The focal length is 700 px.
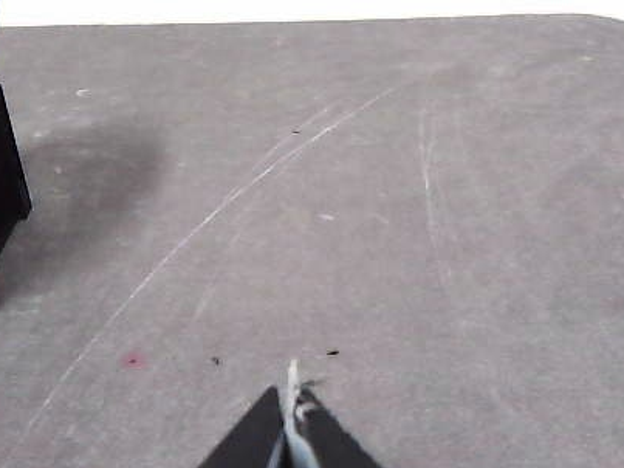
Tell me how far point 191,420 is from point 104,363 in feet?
0.17

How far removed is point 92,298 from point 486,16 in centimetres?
57.6

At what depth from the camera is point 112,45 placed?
0.66m

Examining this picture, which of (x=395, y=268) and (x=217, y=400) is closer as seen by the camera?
(x=217, y=400)

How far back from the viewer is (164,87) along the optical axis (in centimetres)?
57.6

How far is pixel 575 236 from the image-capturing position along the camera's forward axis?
1.282 ft

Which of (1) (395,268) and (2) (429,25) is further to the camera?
(2) (429,25)

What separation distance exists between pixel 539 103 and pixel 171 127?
0.929 feet

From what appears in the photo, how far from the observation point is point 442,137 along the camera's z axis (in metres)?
0.50

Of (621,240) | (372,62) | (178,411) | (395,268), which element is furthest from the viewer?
(372,62)

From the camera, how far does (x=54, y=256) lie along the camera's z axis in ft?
1.21

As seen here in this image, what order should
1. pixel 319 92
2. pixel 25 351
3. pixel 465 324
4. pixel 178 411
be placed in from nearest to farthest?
pixel 178 411
pixel 25 351
pixel 465 324
pixel 319 92

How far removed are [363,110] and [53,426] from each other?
1.147ft

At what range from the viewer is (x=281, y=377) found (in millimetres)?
294

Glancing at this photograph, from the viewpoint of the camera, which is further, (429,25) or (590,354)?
(429,25)

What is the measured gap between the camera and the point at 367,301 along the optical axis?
33.9 centimetres

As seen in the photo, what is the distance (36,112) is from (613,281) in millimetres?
416

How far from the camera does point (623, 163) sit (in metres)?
0.47

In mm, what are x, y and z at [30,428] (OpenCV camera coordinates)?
(-110, 76, 267)

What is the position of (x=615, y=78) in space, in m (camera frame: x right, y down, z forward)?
(0.252, -0.129, 0.600)

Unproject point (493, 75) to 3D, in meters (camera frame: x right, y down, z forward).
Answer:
(0.153, -0.134, 0.605)

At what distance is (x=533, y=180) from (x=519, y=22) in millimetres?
355

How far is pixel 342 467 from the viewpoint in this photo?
9.5 centimetres
